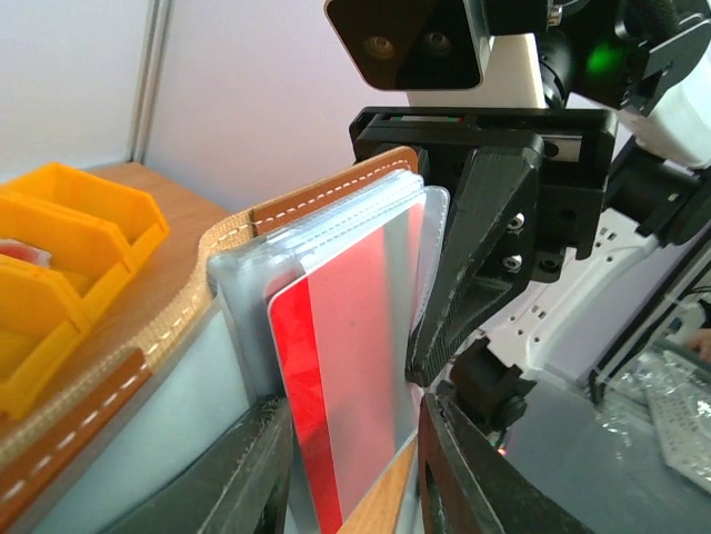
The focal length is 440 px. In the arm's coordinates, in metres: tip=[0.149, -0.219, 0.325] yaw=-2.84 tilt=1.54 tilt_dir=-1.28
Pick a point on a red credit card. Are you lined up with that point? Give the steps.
Red credit card: pixel (344, 367)
Going straight down, the gripper lands at: (325, 471)
Error right in the picture ≈ -0.004 m
Error up in the picture ≈ 0.011 m
Picture right, in the arm's axes = (cos(yaw), sin(yaw)) = (cos(-2.84), sin(-2.84)) = (-0.955, -0.297)
Picture up, in the arm's axes = (-sin(yaw), cos(yaw)) = (0.297, -0.955)
Move = error right × picture right + error up × picture up = -0.004 × (-0.955, -0.297) + 0.011 × (0.297, -0.955) = (0.007, -0.009) m
Target = tip + move = (0.149, -0.219) + (0.007, -0.009) = (0.156, -0.228) m
Distance to move = √(0.007² + (-0.009)²) = 0.011 m
Lined up (within 0.02 m)? 0.011 < 0.02, so yes
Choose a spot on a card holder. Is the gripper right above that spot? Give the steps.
Card holder: pixel (361, 295)
Going straight down, the gripper lands at: (325, 471)
Error right in the picture ≈ -0.006 m (as if seen from straight overhead; perspective puts the point's pixel right of the landing spot)
Error up in the picture ≈ 0.018 m
Picture right, in the arm's axes = (cos(yaw), sin(yaw)) = (cos(-2.84), sin(-2.84)) = (-0.955, -0.297)
Picture up, in the arm's axes = (-sin(yaw), cos(yaw)) = (0.297, -0.955)
Move = error right × picture right + error up × picture up = -0.006 × (-0.955, -0.297) + 0.018 × (0.297, -0.955) = (0.011, -0.015) m
Target = tip + move = (0.149, -0.219) + (0.011, -0.015) = (0.160, -0.234) m
Distance to move = √(0.011² + (-0.015)²) = 0.019 m
Lined up (within 0.02 m)? 0.019 < 0.02, so yes
